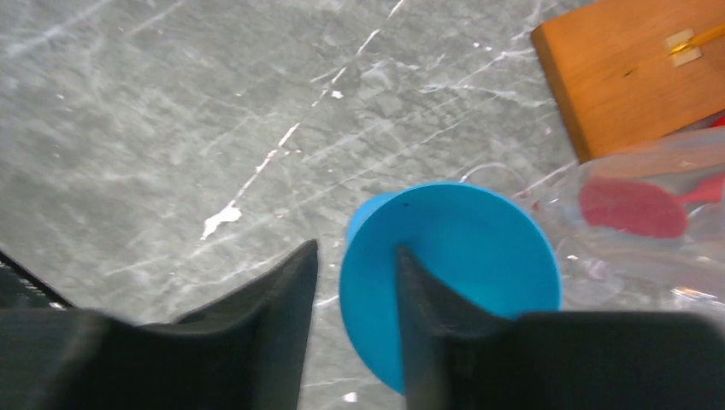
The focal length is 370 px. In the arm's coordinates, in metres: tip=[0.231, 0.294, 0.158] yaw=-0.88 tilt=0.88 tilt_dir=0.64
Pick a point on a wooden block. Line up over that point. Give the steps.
Wooden block: pixel (630, 97)
Spot straight below the gripper: (354, 249)
Gap right in the picture ≈ 0.222 m
Gap up in the picture ≈ 0.105 m
Picture right, in the arm's axes = (cos(yaw), sin(yaw)) = (cos(-0.88), sin(-0.88)) = (0.637, -0.771)
Picture up, in the arm's axes = (-sin(yaw), cos(yaw)) = (0.771, 0.637)
Move = gap right × picture right + gap up × picture up = 0.222 × (0.637, -0.771) + 0.105 × (0.771, 0.637) = (0.222, -0.104) m
Goal = tip + move = (0.231, 0.294) + (0.222, -0.104) = (0.453, 0.190) m
Length of the move = √(0.222² + (-0.104)²) = 0.245 m
Lined up already (within 0.02 m)? 0.245 ≥ 0.02, so no
